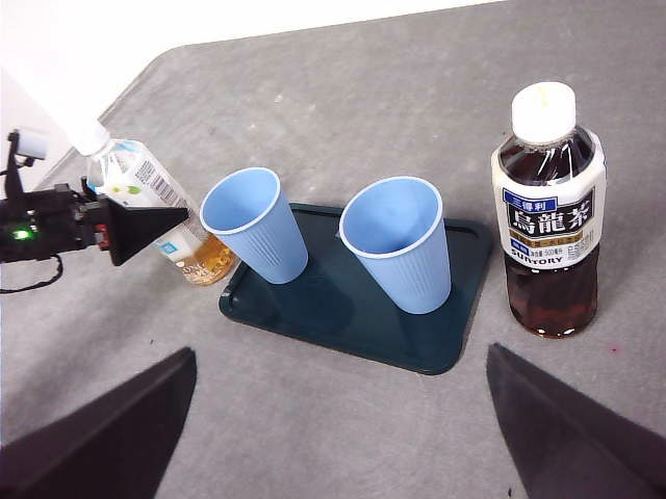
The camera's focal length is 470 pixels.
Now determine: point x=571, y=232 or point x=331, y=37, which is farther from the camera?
point x=331, y=37
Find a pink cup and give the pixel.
not in this picture
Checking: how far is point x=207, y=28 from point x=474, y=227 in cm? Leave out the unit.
74.4
